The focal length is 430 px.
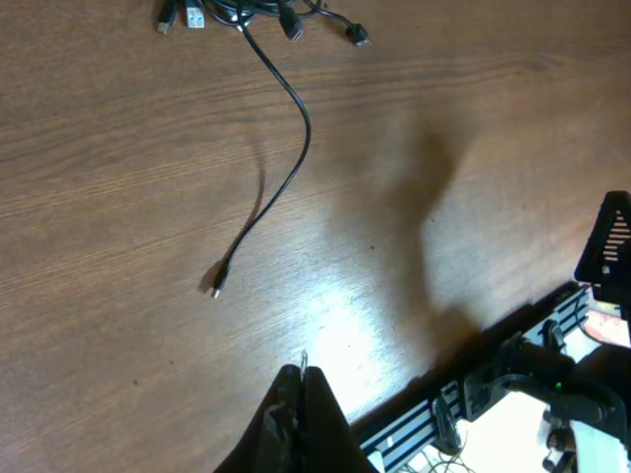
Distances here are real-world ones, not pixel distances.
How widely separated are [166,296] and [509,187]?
434mm

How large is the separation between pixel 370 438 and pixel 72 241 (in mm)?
339

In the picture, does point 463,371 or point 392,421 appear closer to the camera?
point 392,421

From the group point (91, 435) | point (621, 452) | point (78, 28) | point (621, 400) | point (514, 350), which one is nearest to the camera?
point (78, 28)

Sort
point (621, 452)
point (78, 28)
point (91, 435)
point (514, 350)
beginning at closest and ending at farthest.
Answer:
point (78, 28), point (91, 435), point (621, 452), point (514, 350)

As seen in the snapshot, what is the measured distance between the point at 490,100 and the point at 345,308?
30.1 cm

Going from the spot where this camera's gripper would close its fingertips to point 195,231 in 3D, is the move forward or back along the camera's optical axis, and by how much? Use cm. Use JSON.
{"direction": "forward", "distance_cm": 23.4}

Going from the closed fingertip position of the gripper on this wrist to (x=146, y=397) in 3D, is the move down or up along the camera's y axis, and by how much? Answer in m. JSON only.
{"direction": "down", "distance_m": 0.090}

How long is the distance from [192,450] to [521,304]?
0.463 meters

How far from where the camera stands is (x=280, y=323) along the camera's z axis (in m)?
0.383

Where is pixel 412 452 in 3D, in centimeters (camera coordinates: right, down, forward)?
(10.9, 24.3, 47.9)

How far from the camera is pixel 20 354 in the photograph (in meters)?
0.276

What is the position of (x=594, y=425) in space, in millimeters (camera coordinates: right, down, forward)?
(281, 189, 428)

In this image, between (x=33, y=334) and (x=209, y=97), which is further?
(x=209, y=97)

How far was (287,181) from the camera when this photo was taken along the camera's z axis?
0.362 m

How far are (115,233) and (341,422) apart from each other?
10.78 inches

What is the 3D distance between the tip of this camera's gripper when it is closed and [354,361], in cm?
35.8

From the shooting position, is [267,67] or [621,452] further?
[621,452]

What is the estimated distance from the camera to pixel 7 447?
279 mm

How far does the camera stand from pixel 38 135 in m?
0.266

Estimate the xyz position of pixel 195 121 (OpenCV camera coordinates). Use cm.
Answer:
(-9.0, -8.6, 31.8)

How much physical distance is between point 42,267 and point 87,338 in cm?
5.9

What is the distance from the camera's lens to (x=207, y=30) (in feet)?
1.033

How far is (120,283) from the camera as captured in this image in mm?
305

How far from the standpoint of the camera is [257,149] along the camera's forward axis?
349 millimetres

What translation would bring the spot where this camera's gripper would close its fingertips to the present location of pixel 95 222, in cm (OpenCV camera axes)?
(-14.9, -4.3, 19.5)

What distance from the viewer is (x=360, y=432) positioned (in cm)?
44.9
